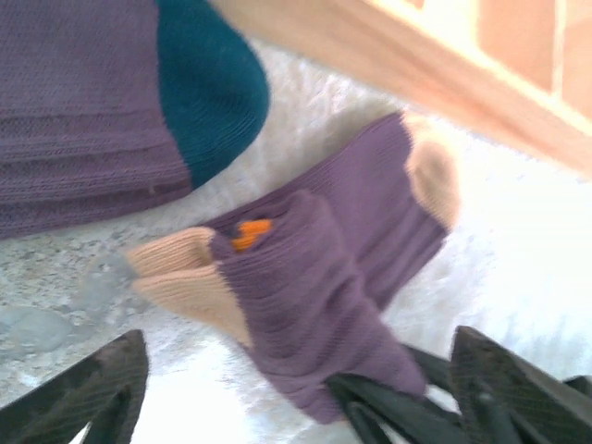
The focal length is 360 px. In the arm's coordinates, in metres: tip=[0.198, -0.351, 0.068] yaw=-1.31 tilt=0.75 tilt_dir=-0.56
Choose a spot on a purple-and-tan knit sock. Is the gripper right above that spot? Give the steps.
Purple-and-tan knit sock: pixel (287, 295)
Going straight down, the gripper lands at: (251, 324)
Error right in the picture ~ 0.009 m
Error up in the picture ~ 0.010 m
Picture right, in the arm's axes = (cos(yaw), sin(yaw)) = (cos(-1.31), sin(-1.31)) = (0.258, -0.966)
Picture up, in the arm's axes = (-sin(yaw), cos(yaw)) = (0.966, 0.258)
Move = error right * picture right + error up * picture up = 0.009 * (0.258, -0.966) + 0.010 * (0.966, 0.258) = (0.012, -0.006) m
Target = tip + move = (0.198, -0.351) + (0.012, -0.006) = (0.210, -0.357) m
Distance to move = sqrt(0.012**2 + (-0.006)**2) = 0.013 m
Lined up (within 0.02 m)? 0.013 < 0.02, so yes
